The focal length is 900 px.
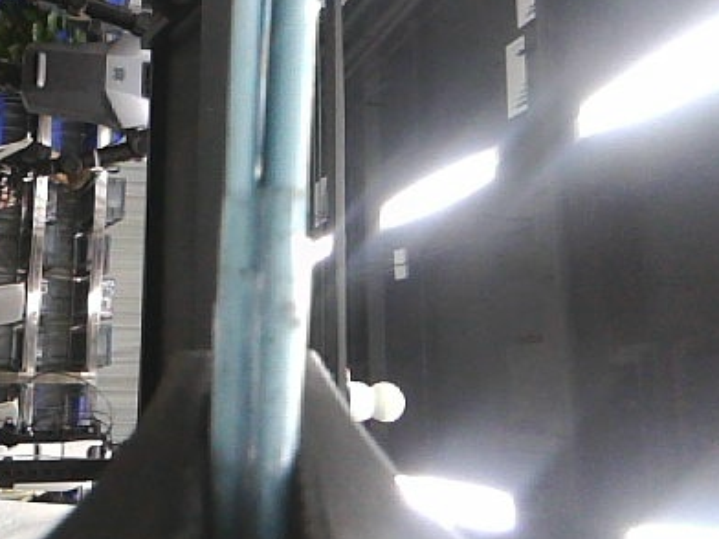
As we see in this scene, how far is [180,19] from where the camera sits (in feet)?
6.614

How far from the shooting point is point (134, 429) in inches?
3.78

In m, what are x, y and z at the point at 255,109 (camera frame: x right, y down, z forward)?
(-0.012, -0.019, 0.106)

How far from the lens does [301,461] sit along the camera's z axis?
0.099 metres

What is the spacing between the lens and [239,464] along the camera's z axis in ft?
0.325

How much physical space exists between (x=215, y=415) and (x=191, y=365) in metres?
0.014

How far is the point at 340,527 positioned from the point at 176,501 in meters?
0.015

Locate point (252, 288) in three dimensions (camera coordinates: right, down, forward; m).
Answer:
(-0.012, 0.002, 0.102)

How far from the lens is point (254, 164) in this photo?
0.105 meters

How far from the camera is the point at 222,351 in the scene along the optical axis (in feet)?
0.335

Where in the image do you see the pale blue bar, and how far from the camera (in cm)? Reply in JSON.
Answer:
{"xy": [268, 153], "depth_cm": 10.6}

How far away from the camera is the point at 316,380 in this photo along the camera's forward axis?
0.113 meters

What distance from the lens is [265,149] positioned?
10.6 centimetres

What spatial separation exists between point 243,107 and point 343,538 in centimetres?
5.0
